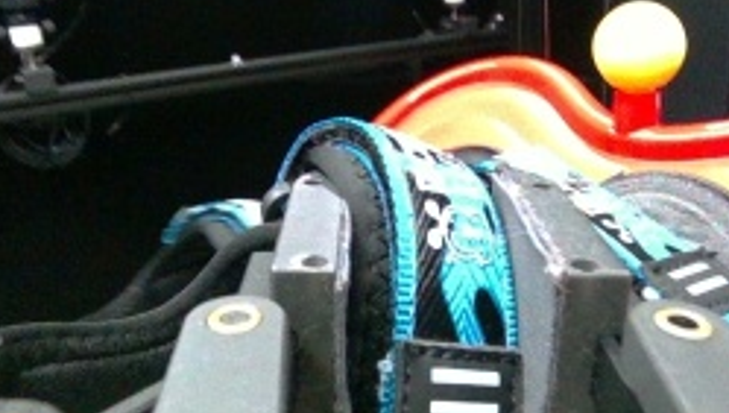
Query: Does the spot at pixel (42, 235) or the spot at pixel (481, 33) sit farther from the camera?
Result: spot at pixel (481, 33)
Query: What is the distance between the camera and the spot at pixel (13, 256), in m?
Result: 1.095
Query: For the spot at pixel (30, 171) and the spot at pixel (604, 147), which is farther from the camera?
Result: spot at pixel (30, 171)
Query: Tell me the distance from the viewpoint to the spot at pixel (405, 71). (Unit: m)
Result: 1.387
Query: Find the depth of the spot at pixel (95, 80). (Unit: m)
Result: 1.049
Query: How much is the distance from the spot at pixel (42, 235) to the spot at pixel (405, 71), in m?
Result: 0.790
